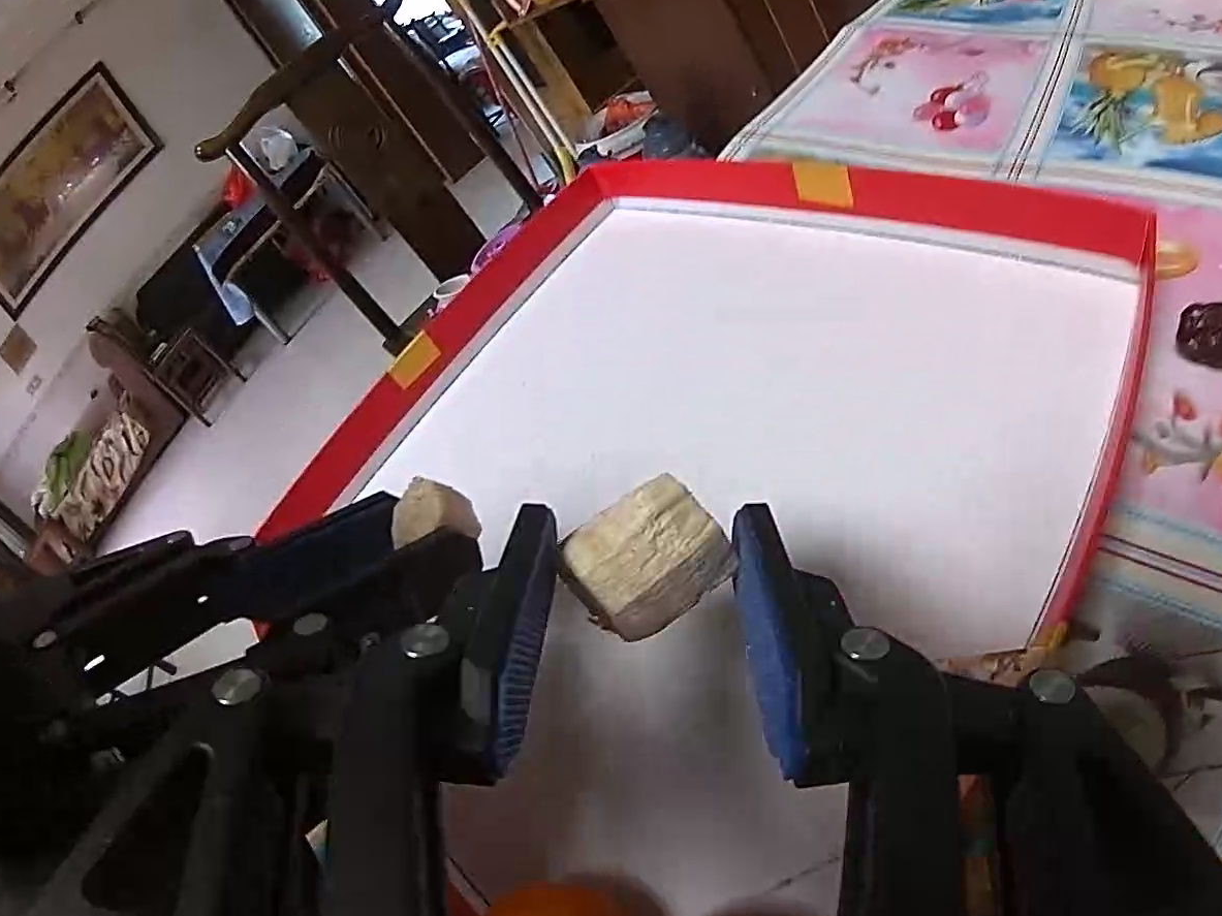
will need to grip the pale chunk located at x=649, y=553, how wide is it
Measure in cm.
3 cm.

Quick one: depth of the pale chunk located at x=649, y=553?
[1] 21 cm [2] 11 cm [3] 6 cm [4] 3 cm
2

